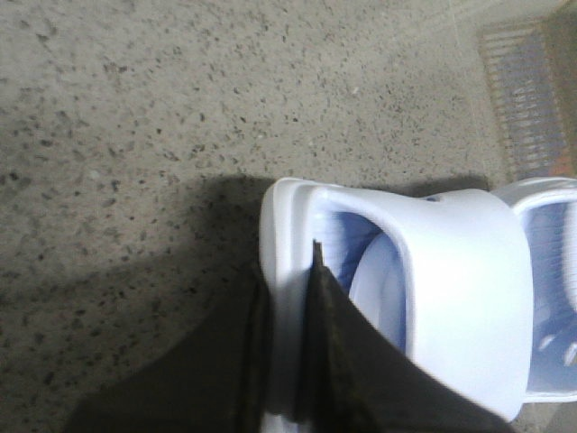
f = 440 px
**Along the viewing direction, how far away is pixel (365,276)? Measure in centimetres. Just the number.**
16.8

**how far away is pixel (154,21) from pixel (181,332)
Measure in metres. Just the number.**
0.103

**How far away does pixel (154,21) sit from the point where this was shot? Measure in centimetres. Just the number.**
15.1

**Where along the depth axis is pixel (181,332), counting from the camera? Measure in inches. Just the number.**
5.4

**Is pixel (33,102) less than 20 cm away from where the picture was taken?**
yes

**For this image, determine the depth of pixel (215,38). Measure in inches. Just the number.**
6.7

